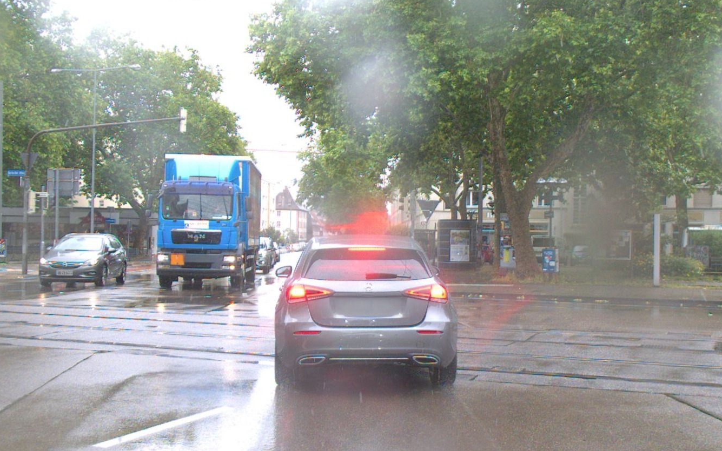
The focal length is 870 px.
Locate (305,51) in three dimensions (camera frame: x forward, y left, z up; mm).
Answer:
(32084, 2031, 6073)

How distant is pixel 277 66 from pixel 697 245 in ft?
86.2

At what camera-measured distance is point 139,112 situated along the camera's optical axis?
2802 inches

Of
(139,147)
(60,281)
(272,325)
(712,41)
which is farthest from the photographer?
(139,147)

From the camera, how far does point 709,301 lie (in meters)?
24.9

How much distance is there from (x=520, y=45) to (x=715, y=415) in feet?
77.6

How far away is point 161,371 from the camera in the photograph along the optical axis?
940 cm

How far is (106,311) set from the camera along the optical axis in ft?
55.0

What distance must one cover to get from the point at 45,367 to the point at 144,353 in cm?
144

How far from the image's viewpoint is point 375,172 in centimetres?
6168

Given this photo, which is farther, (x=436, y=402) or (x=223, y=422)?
(x=436, y=402)

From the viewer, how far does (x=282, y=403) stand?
7.68 meters

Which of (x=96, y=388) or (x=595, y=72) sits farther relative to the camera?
(x=595, y=72)

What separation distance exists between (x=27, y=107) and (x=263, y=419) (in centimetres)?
5449

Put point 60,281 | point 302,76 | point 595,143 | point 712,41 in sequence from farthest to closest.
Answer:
1. point 595,143
2. point 302,76
3. point 712,41
4. point 60,281

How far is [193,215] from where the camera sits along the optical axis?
80.5 ft

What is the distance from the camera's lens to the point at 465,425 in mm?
7670

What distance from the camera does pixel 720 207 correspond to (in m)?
78.2

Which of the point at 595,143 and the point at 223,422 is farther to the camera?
the point at 595,143

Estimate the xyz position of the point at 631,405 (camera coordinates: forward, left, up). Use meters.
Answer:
(7.70, -2.40, -1.53)

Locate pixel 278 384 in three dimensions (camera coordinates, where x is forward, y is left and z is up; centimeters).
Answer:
(766, 72, -133)

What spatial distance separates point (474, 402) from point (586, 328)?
7.24 meters

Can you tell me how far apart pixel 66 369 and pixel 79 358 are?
41 cm
